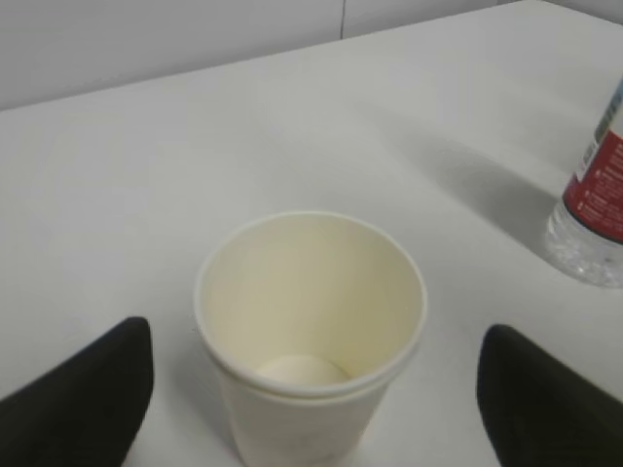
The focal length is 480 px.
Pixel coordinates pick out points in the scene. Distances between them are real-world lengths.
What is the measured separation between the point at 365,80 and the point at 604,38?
36.9cm

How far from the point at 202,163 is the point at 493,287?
206mm

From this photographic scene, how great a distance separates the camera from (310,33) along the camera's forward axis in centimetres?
55.0

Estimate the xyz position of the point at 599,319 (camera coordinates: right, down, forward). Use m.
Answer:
(0.148, 0.053, 0.249)

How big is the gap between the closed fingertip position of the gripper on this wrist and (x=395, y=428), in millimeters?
98

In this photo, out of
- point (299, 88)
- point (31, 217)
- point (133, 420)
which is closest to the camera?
point (133, 420)

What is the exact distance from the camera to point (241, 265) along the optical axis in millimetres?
163

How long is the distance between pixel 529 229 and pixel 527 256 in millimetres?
27

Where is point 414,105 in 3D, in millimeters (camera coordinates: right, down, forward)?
(93, -101, 433)

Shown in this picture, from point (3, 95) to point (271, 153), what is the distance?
0.232m

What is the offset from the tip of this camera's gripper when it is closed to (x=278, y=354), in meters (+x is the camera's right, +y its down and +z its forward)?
(-0.017, 0.030, 0.097)

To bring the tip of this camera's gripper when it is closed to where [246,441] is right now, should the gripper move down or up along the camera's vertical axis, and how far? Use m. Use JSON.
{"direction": "down", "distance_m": 0.045}

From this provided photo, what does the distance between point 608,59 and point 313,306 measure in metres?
0.545

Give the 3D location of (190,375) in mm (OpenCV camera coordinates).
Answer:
(-53, 68, 209)

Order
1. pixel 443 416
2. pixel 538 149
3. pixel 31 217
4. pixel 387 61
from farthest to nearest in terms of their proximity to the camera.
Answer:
pixel 387 61 → pixel 538 149 → pixel 31 217 → pixel 443 416

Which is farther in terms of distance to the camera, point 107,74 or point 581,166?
point 107,74

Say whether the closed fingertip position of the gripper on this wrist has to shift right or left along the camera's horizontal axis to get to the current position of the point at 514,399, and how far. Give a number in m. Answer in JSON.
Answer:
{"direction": "right", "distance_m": 0.037}

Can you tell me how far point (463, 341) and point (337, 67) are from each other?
0.340 meters

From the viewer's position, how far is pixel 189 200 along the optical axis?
0.305 metres

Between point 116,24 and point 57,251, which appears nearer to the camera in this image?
point 57,251

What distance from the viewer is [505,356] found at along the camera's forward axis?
99 millimetres

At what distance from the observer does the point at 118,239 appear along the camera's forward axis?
0.272 metres

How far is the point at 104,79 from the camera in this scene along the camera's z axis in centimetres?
43.7

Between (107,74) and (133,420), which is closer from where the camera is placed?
(133,420)

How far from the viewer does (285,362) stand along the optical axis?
0.217 meters

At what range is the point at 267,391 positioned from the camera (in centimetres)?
13.0

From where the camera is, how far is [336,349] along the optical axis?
21.2 cm
